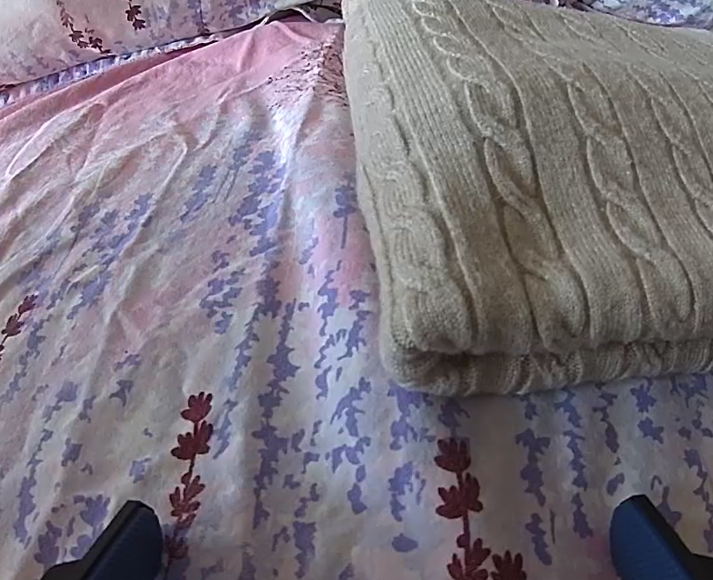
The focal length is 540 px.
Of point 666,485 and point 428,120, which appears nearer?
point 666,485

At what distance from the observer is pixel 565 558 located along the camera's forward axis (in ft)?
0.320

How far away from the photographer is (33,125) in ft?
0.894

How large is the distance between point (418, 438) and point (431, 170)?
0.205 feet

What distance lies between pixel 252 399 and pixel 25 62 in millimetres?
304

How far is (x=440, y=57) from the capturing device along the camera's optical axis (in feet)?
0.490

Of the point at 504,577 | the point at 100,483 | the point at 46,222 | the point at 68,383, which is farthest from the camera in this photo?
the point at 46,222

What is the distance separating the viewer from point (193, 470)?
4.81 inches

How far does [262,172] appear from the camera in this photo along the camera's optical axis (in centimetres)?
21.0

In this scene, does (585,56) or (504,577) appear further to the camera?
(585,56)

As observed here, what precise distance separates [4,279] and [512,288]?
18.1 cm

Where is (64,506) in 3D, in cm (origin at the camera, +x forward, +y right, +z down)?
(11.4, -7.5, 5.2)

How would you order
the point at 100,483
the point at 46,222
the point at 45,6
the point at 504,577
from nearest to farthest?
1. the point at 504,577
2. the point at 100,483
3. the point at 46,222
4. the point at 45,6

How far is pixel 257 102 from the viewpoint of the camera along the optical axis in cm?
25.4

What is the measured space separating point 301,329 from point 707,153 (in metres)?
0.130

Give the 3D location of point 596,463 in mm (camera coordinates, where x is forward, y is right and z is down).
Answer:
(115, 57, 40)

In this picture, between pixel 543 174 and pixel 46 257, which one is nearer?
pixel 543 174

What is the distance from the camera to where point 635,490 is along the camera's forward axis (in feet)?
0.357

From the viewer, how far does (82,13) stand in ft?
0.871

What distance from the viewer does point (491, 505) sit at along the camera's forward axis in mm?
105

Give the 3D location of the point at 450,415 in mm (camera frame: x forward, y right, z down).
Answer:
(121, 22, 29)

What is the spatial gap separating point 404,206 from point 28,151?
0.763ft

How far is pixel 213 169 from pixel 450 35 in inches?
4.25
